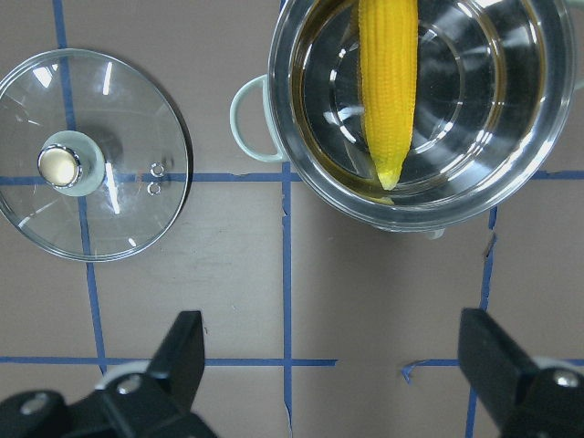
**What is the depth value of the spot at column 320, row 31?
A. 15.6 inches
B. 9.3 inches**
A

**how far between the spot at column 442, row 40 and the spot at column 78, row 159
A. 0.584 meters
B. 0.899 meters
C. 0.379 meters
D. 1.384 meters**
C

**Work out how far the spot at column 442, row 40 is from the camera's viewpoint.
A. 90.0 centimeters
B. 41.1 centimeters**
B

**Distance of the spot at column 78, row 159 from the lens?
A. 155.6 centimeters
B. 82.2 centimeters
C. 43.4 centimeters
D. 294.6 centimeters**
C

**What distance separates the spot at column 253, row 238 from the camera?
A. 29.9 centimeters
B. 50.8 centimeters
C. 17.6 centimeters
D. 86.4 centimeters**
B

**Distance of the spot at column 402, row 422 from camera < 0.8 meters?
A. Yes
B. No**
A

